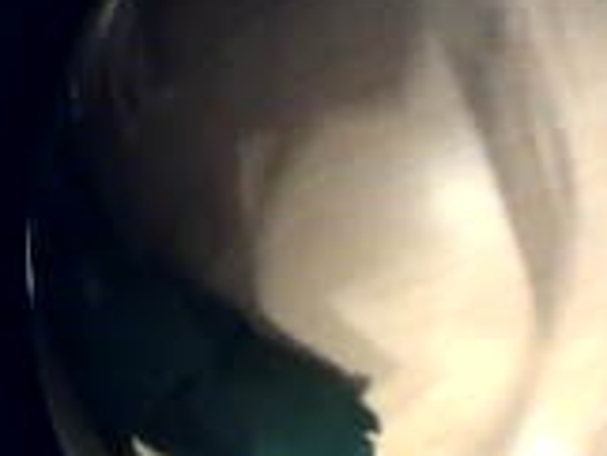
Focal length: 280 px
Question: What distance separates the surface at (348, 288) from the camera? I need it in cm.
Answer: Roughly 6.0 centimeters from the viewpoint.

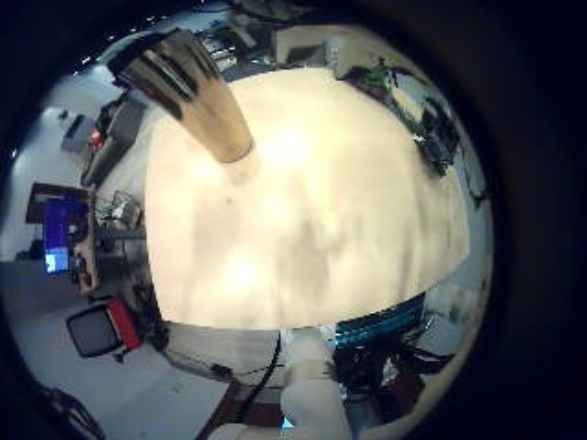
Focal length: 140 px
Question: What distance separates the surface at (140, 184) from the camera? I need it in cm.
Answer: Roughly 145.0 centimeters from the viewpoint.

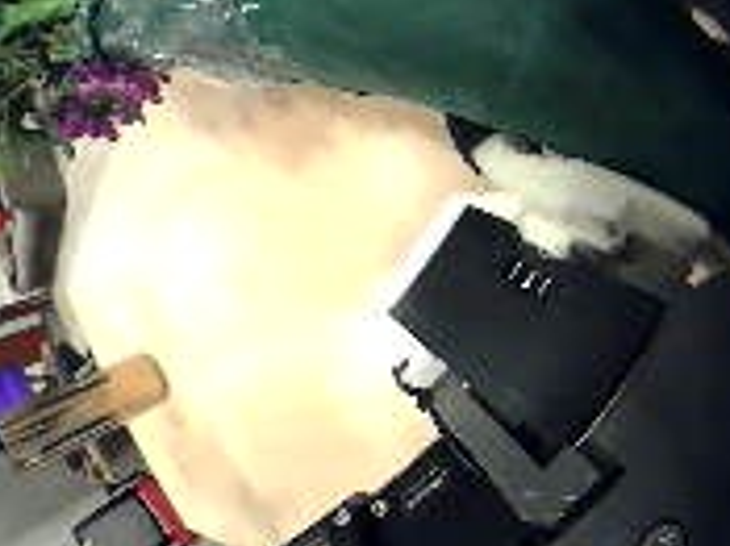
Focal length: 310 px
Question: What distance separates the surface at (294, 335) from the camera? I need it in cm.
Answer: Roughly 33.1 centimeters from the viewpoint.

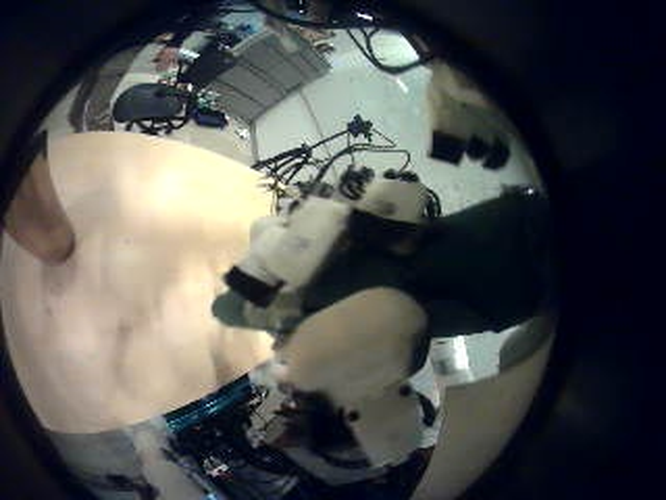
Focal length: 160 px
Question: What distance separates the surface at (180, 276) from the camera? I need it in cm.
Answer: Roughly 35.0 centimeters from the viewpoint.

